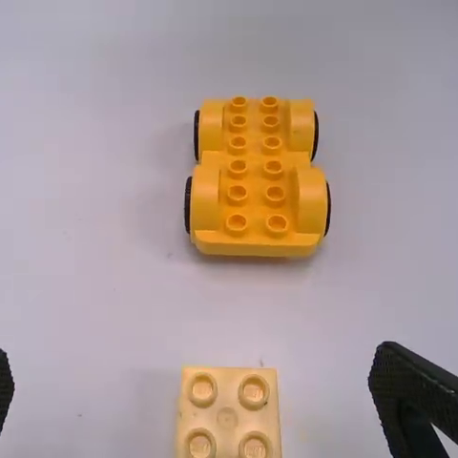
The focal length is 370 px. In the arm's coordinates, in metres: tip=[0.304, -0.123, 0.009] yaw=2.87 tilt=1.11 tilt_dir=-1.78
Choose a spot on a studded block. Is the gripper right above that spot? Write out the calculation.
Studded block: at (228, 418)
Going straight down, the gripper lands at: (202, 394)
Gap right in the picture: about 0.008 m
Gap up in the picture: about -0.007 m
Picture right, in the arm's axes = (cos(yaw), sin(yaw)) = (cos(2.87), sin(2.87)) = (-0.963, 0.268)
Picture up, in the arm's axes = (-sin(yaw), cos(yaw)) = (-0.268, -0.963)
Move = gap right * picture right + gap up * picture up = 0.008 * (-0.963, 0.268) + (-0.007) * (-0.268, -0.963) = (-0.006, 0.009) m
New position = tip + move = (0.304, -0.123) + (-0.006, 0.009) = (0.298, -0.114) m
Length of the move = sqrt((-0.006)^2 + 0.009^2) = 0.011 m
Lined up (within 0.02 m)? 0.011 < 0.02, so yes
